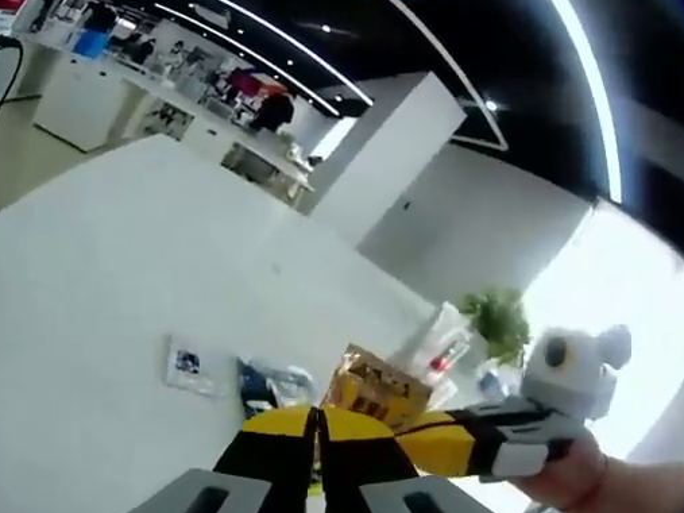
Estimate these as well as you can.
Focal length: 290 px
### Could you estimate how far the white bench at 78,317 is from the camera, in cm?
about 16 centimetres

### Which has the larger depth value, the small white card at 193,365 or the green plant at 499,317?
the green plant

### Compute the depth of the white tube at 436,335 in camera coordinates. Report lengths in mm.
about 269 millimetres

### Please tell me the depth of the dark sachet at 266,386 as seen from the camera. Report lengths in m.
about 0.27 metres

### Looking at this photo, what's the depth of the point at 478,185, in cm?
about 296 centimetres

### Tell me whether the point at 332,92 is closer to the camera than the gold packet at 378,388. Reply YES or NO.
NO

